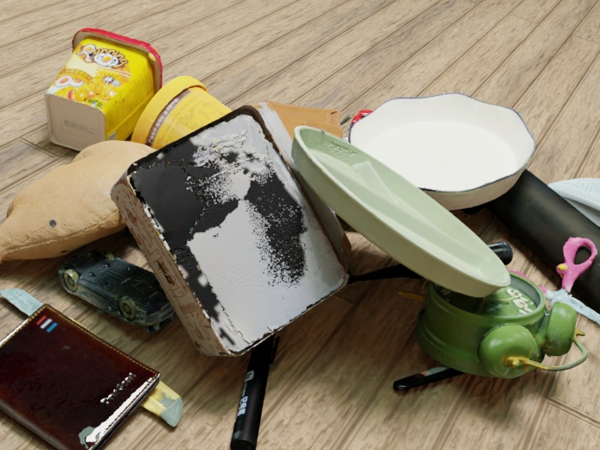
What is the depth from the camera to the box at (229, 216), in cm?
70.7
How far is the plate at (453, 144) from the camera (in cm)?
90.9
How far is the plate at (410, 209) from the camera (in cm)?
70.3
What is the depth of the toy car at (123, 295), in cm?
70.8
